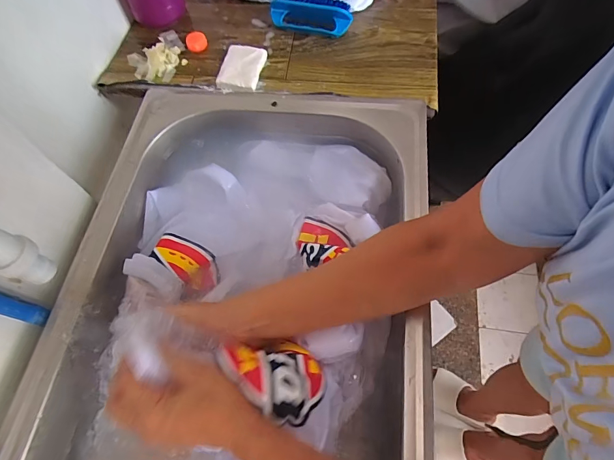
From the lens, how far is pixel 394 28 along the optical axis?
0.584 m

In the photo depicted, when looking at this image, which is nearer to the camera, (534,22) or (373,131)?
(373,131)

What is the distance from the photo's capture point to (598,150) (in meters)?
0.183

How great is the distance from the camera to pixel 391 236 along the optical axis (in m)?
0.361

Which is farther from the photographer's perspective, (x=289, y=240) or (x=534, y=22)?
(x=534, y=22)

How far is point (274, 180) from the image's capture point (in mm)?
530

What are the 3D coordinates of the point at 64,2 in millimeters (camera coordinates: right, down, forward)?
(-326, -307, 499)

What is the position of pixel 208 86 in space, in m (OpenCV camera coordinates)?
(-0.144, -0.210, 0.542)

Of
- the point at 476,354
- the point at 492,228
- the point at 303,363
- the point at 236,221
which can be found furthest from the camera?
the point at 476,354

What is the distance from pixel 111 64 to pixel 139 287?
367 millimetres

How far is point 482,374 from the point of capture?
1.123m

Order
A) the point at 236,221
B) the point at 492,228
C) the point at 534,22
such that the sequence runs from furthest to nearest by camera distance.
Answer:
the point at 534,22, the point at 236,221, the point at 492,228

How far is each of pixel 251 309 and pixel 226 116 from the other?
0.300 meters

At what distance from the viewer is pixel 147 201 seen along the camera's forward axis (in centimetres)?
50.6

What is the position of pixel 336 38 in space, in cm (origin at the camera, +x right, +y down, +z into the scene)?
(4.5, -29.7, 57.3)

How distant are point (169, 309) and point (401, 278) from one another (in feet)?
0.756

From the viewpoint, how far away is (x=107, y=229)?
0.454 m

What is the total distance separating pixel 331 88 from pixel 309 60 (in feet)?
0.225

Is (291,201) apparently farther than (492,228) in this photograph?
Yes

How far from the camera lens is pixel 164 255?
1.530 ft

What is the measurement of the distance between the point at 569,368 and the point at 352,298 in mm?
170

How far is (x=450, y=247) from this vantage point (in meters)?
0.319

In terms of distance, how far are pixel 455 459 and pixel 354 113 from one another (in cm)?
95.5
